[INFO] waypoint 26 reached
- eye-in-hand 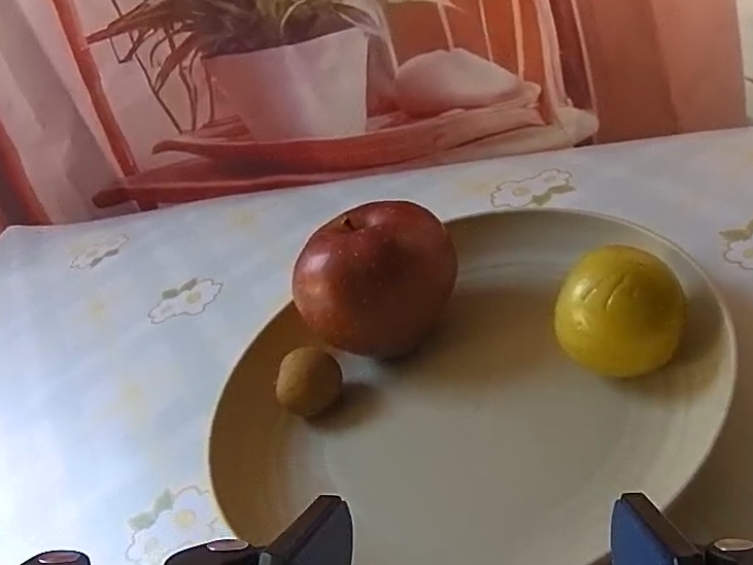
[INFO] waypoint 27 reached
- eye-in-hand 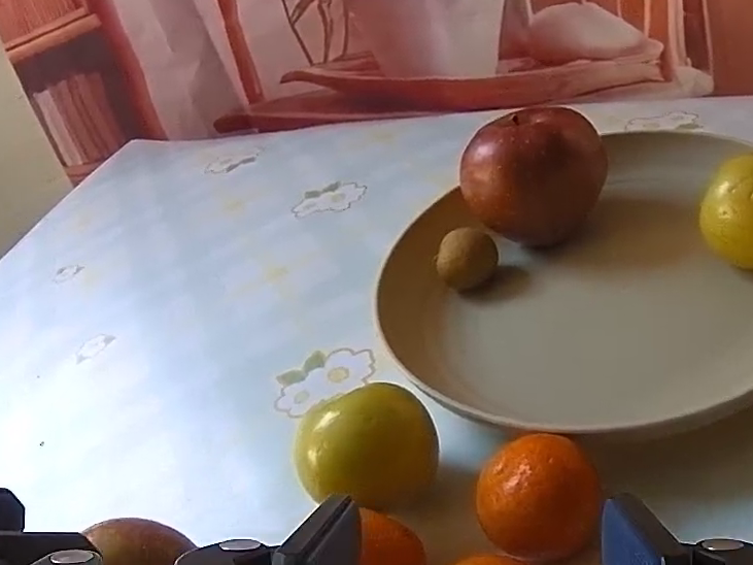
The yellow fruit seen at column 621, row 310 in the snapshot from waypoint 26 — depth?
260 mm
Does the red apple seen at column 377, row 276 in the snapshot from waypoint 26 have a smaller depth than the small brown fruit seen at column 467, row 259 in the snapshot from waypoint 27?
yes
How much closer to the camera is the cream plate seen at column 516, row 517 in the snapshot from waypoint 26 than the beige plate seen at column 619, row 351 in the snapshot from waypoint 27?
44 mm
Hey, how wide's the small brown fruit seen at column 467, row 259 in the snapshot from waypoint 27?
29 mm
